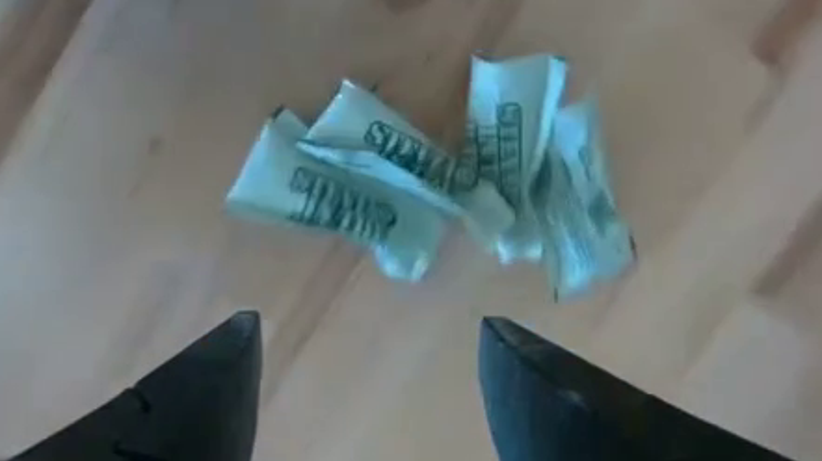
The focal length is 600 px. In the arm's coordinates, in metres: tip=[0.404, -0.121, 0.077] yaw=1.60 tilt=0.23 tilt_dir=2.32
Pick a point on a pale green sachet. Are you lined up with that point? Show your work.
Pale green sachet: at (292, 190)
Going straight down, the gripper lands at: (316, 261)
Offset right in the picture ≈ -0.007 m
Offset up in the picture ≈ 0.022 m
Picture right, in the arm's axes = (cos(yaw), sin(yaw)) = (cos(1.60), sin(1.60)) = (-0.029, 1.000)
Picture up, in the arm's axes = (-sin(yaw), cos(yaw)) = (-1.000, -0.029)
Move = offset right × picture right + offset up × picture up = -0.007 × (-0.029, 1.000) + 0.022 × (-1.000, -0.029) = (-0.022, -0.008) m
Goal = tip + move = (0.404, -0.121) + (-0.022, -0.008) = (0.382, -0.129) m
Distance to move = √((-0.022)² + (-0.008)²) = 0.023 m
Lined up (within 0.02 m)? 0.023 ≥ 0.02, so no
